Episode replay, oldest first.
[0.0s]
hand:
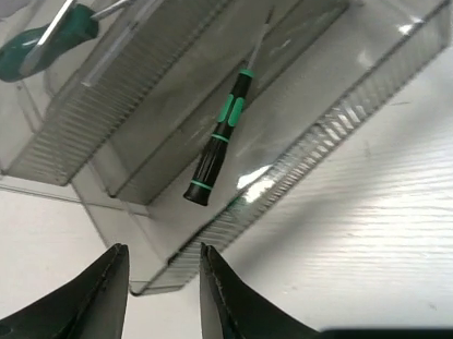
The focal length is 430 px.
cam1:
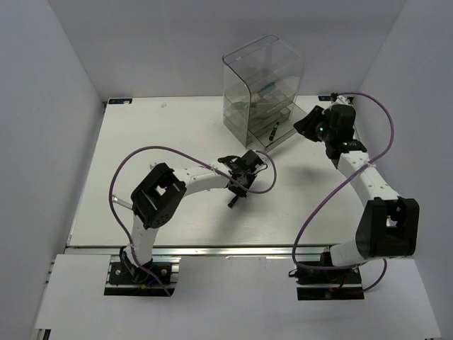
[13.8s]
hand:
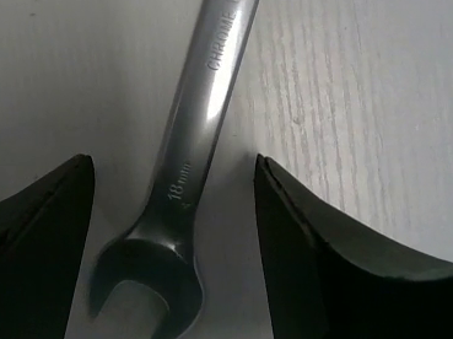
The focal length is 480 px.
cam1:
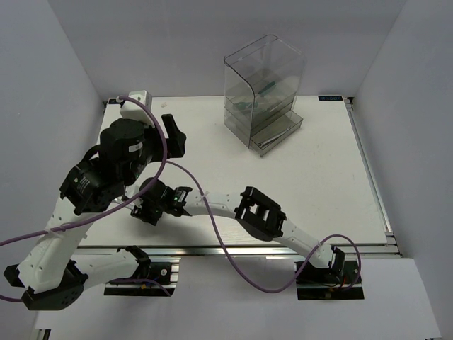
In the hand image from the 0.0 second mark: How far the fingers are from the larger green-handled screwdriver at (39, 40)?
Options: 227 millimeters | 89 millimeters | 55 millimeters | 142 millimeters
227 millimeters
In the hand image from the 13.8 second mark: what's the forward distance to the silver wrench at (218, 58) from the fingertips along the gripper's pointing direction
22 millimeters
